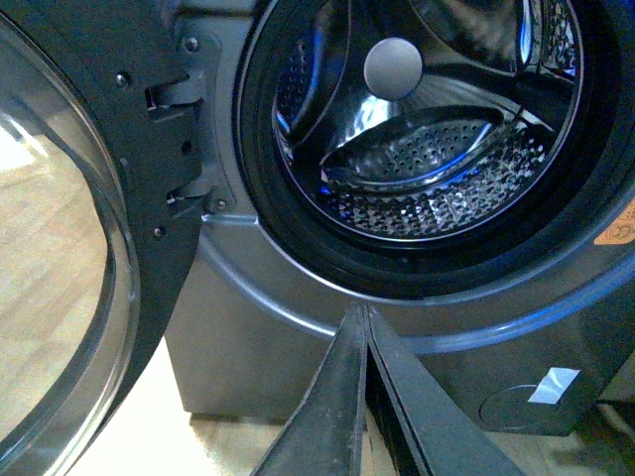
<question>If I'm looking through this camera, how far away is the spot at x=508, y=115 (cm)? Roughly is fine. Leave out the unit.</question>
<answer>79</answer>
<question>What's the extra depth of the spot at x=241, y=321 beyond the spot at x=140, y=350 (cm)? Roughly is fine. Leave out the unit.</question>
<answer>15</answer>
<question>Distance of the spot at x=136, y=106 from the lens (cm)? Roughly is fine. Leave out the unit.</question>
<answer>27</answer>
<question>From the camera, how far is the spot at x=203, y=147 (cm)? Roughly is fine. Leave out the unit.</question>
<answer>37</answer>
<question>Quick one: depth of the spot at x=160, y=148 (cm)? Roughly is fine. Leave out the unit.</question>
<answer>30</answer>
